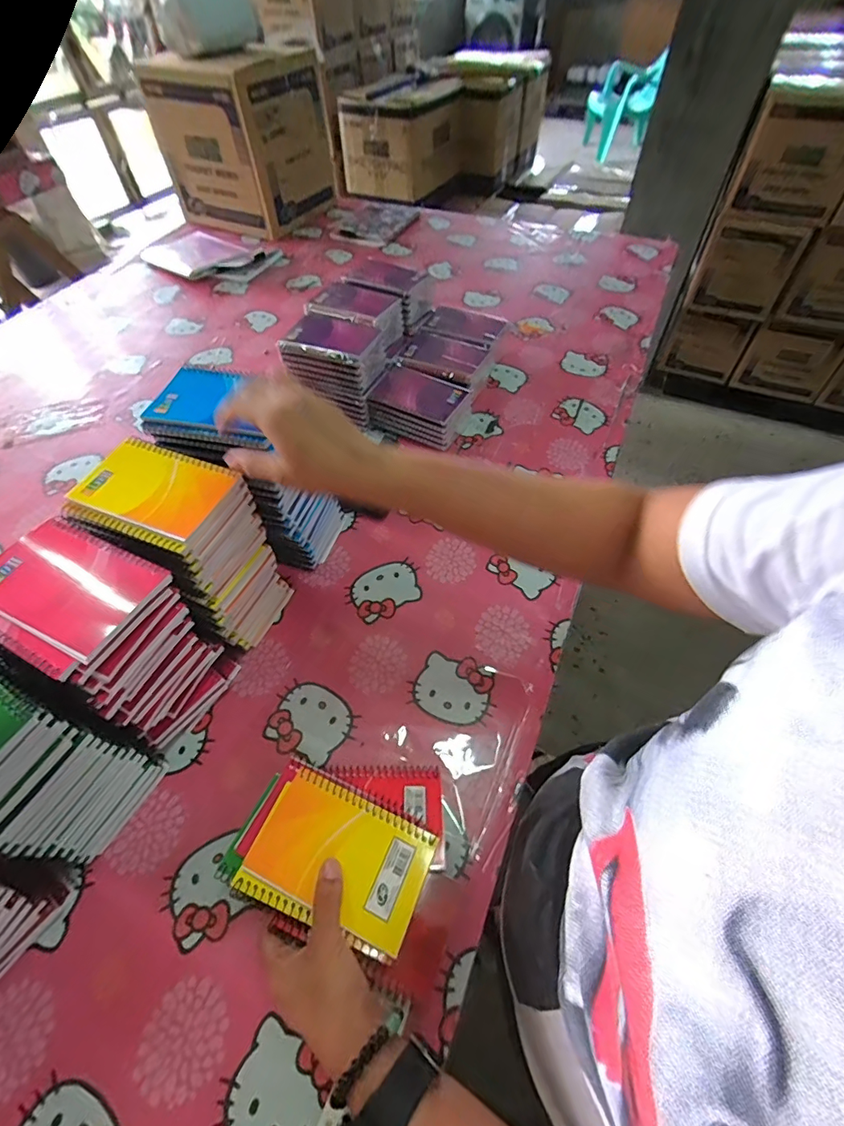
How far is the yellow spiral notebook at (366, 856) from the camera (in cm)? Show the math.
Edge pixels: (434, 771), (362, 955)
Physical size ≈ 15.5 cm
Size in the image = sqrt((434 - 362)^2 + (955 - 771)^2) = 198 px
Focal length ≈ 470 px
Depth = focal length * physical size / size in the image = 470 * 15.5 / 198 = 36.8 cm
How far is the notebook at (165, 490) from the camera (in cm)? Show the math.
Edge pixels: (88, 474), (227, 521)
Physical size ≈ 13.0 cm
Size in the image = sqrt((227 - 88)^2 + (521 - 474)^2) = 147 px
Depth = focal length * physical size / size in the image = 470 * 13.0 / 147 = 41.6 cm
